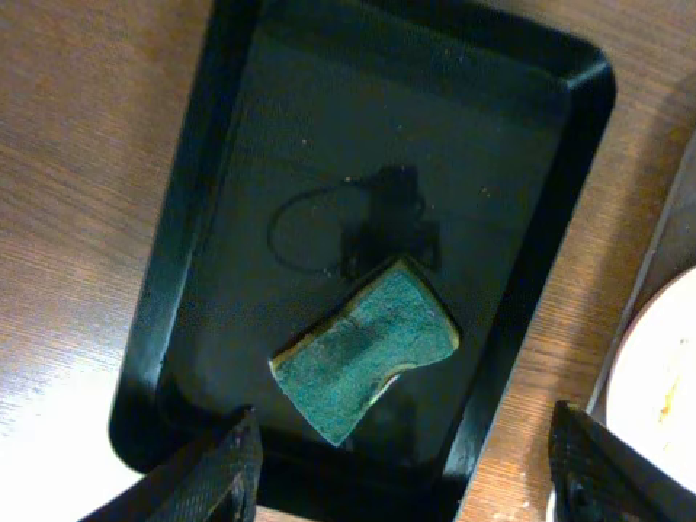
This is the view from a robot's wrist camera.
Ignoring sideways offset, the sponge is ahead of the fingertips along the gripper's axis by 5.3 inches.
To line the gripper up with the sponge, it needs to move 0.4 inches left.
